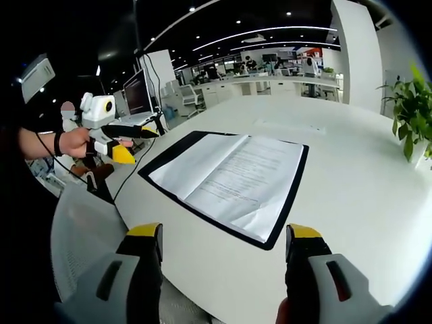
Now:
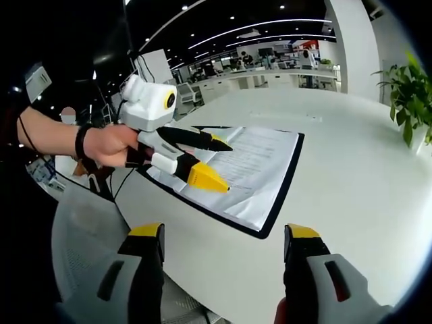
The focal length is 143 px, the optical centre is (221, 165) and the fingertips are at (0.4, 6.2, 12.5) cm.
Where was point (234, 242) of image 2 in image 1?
[238, 252]
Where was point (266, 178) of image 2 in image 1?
[272, 191]
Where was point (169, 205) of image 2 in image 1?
[172, 212]
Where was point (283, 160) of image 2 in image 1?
[288, 173]
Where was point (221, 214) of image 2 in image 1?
[227, 225]
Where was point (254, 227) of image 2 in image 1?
[260, 239]
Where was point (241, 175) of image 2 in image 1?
[247, 186]
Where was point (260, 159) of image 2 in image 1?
[266, 171]
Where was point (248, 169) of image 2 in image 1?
[254, 181]
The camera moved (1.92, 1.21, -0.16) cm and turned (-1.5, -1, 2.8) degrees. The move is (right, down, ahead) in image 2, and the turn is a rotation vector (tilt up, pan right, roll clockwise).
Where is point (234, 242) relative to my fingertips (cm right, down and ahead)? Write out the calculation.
In image 1: (238, 252)
Lens distortion: too large to triangulate
Depth by eye ~ 19.3 cm
Right of the camera ~ 2.0 cm
Down from the camera ~ 11.8 cm
From the fingertips = (right, down, depth) - fingertips = (2.0, 11.8, 19.3) - (0.4, 6.2, 12.5) = (1.6, 5.6, 6.8) cm
Is that point where the fingertips would close? no
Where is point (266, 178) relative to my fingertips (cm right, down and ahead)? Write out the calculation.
In image 1: (272, 191)
Lens distortion: too large to triangulate
Depth by eye ~ 26.2 cm
Right of the camera ~ 8.6 cm
Down from the camera ~ 2.6 cm
From the fingertips = (right, down, depth) - fingertips = (8.6, 2.6, 26.2) - (0.4, 6.2, 12.5) = (8.2, -3.6, 13.7) cm
Is that point where the fingertips would close? no
